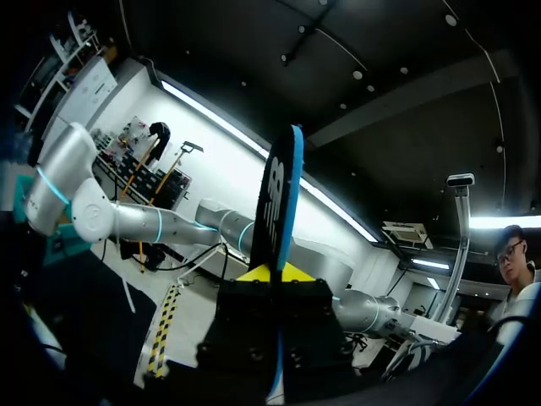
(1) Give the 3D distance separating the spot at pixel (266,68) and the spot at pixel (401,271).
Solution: 7.39 m
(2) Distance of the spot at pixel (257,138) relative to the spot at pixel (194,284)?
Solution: 2.61 m
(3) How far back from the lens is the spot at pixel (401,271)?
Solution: 5.07 m
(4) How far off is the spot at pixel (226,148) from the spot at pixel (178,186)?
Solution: 1.16 m
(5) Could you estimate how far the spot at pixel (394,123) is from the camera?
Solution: 1.93 m
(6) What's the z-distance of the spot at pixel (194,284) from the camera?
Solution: 2.40 m
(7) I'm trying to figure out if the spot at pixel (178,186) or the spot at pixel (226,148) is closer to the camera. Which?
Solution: The spot at pixel (178,186)
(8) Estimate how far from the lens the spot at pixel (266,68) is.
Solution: 2.17 m
